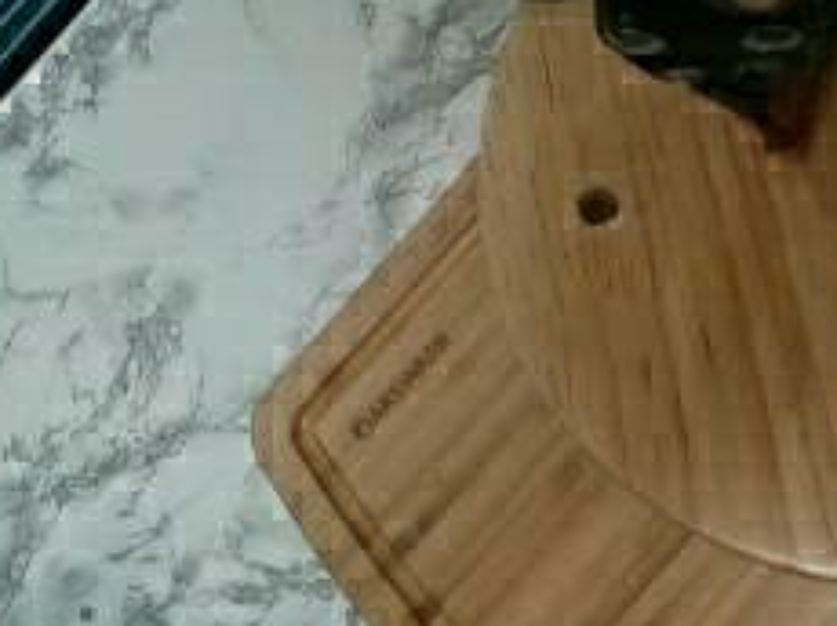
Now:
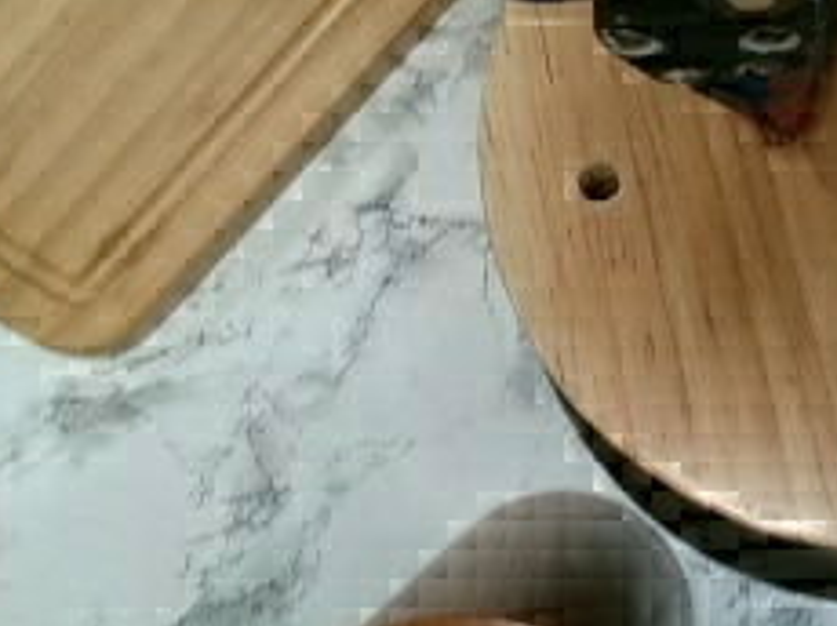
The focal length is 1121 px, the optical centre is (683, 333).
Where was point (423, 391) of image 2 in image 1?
out of view
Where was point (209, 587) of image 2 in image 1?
out of view
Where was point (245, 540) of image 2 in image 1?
out of view
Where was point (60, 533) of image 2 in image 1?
out of view
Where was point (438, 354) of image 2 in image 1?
out of view
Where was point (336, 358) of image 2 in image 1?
out of view
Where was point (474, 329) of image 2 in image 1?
out of view
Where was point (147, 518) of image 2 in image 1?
out of view
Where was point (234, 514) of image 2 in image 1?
out of view
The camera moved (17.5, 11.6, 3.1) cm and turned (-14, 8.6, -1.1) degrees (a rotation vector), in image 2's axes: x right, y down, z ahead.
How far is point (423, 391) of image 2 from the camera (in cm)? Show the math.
Same point in image 1: out of view, so can't triangulate
Depth by eye ≈ 37.7 cm
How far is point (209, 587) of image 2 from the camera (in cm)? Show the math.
Same point in image 1: out of view, so can't triangulate
Depth by eye ≈ 38.2 cm
